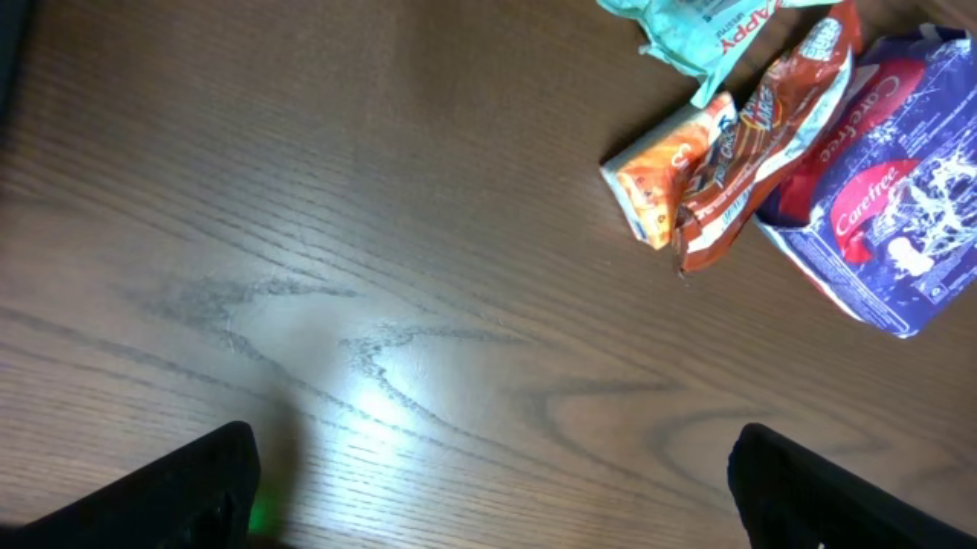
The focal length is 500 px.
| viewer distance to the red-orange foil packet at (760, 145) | 246 millimeters |
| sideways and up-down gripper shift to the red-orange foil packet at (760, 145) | 135 millimeters right, 22 millimeters up |
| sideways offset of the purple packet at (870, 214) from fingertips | 194 millimeters right |
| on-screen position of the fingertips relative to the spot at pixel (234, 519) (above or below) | above |
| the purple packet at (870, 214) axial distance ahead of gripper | 169 millimeters |
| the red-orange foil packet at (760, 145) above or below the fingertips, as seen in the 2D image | above |
